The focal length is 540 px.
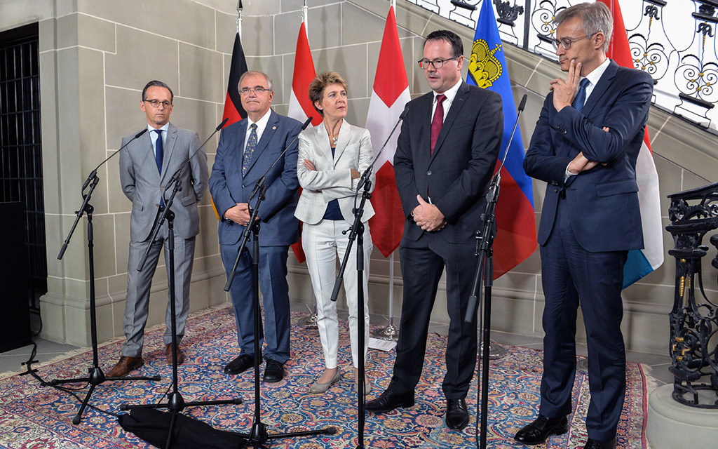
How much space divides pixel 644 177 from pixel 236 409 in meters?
2.69

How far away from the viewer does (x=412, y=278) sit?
2775 mm

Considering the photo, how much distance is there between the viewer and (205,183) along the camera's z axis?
12.0 feet

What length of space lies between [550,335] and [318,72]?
338 cm

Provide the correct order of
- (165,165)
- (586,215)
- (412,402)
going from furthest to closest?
1. (165,165)
2. (412,402)
3. (586,215)

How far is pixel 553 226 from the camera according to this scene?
2451 millimetres

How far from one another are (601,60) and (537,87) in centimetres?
184

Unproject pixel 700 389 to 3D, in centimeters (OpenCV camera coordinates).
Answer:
(164, 79, 261)

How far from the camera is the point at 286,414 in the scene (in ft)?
9.34

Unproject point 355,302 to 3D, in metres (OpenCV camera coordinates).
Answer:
(-0.02, 0.44, 3.06)

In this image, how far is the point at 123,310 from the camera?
4.26 meters

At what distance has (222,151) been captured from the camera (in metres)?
3.47

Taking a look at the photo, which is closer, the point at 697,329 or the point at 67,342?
the point at 697,329

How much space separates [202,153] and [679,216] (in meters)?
2.89

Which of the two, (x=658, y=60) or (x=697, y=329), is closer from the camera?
(x=697, y=329)

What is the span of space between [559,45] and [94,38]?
332cm

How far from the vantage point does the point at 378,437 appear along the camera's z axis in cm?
261

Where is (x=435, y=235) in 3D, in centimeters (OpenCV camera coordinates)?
(38, 5, 270)

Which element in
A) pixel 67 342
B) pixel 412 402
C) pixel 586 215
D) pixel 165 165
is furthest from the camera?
pixel 67 342

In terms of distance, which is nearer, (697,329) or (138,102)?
(697,329)

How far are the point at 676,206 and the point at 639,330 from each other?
57.6 inches

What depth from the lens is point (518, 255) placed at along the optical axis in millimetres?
3898

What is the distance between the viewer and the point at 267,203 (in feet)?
10.8
